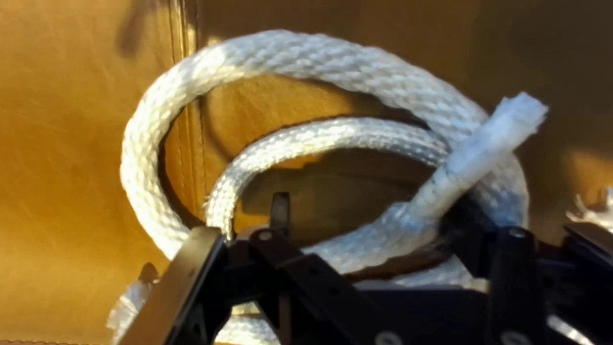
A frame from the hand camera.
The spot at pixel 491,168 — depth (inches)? 5.1 inches
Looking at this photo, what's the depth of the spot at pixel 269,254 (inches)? 4.4 inches
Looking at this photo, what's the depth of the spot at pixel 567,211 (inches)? 6.2 inches
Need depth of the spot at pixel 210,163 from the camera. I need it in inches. 6.9 inches
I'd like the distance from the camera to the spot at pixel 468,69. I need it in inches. 5.7 inches
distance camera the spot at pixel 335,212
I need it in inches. 7.0 inches
